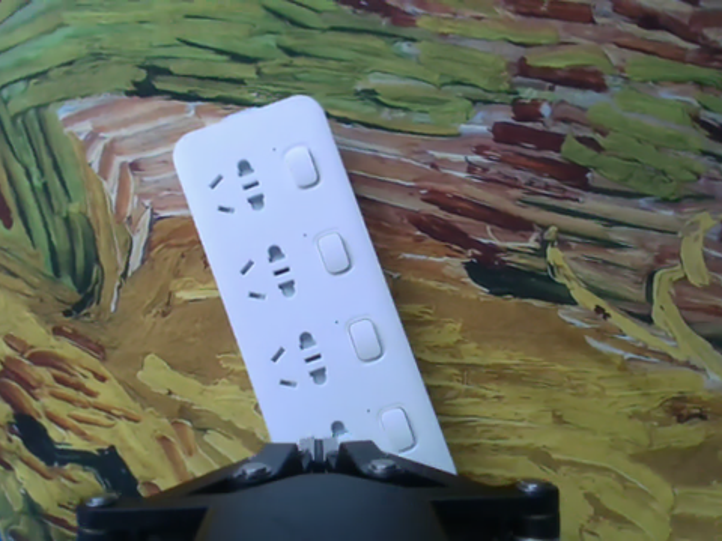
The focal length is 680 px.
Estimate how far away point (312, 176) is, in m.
0.302
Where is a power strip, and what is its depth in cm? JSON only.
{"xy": [318, 328], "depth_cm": 30.0}
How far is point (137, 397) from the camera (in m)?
0.327
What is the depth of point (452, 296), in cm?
33.0
